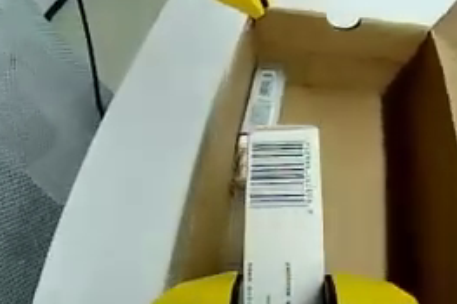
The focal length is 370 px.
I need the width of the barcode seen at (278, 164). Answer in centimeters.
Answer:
About 2.2 cm across.
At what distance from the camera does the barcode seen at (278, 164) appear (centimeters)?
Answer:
Close to 13.7 cm.
